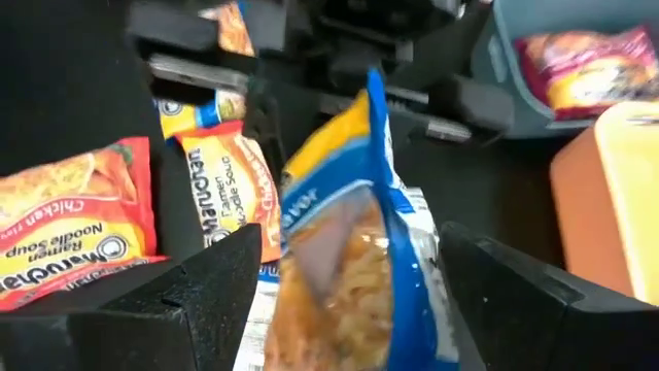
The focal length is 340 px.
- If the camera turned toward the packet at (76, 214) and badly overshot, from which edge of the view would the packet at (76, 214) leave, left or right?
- right
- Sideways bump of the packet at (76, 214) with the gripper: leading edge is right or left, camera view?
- left
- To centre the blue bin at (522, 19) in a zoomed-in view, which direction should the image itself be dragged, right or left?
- left
